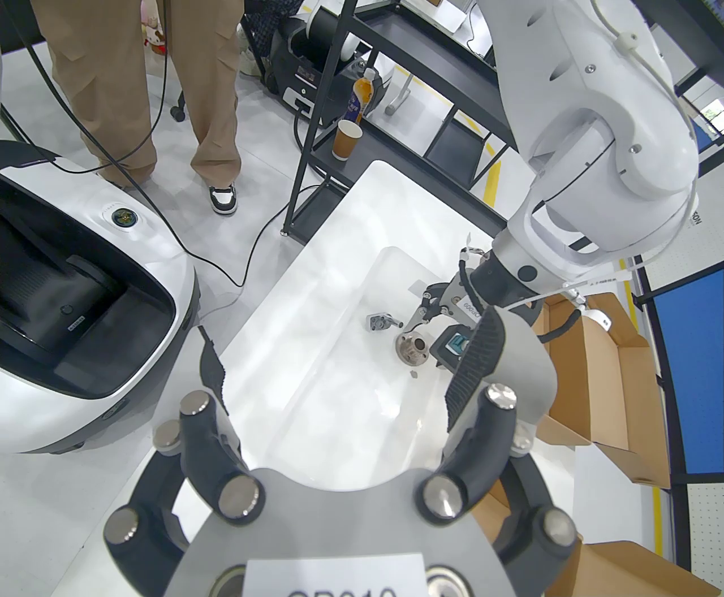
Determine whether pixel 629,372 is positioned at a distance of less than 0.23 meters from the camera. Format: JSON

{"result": false}

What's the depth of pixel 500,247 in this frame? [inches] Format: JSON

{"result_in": 9.8}

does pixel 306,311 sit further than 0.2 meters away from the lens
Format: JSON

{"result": true}

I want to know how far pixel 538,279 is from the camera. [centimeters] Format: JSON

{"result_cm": 23.3}

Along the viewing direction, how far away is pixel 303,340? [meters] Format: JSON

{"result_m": 0.348}

